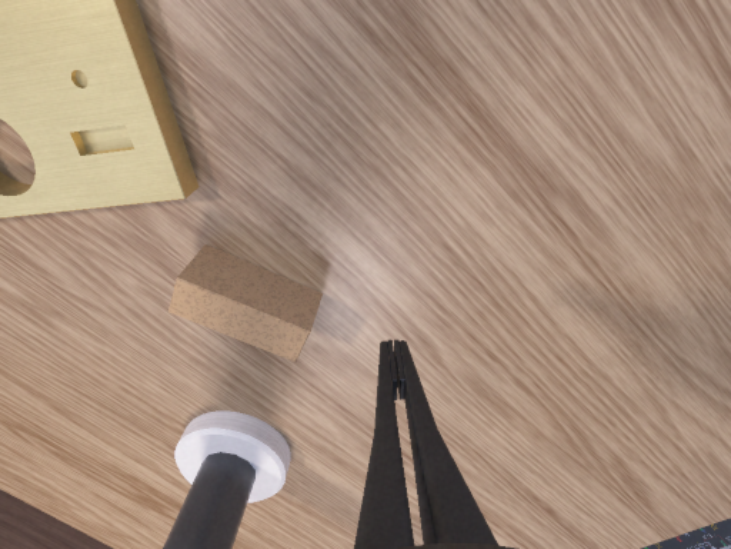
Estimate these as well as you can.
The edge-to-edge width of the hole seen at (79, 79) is 8mm.
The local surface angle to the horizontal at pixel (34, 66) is 0°.
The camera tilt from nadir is 32°.
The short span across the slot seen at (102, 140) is 12mm.
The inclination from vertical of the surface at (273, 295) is 0°.
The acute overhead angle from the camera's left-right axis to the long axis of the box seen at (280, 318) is 24°.
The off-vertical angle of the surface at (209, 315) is 90°.
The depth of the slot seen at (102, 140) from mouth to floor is 6mm.
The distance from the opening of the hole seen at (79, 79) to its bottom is 3mm.
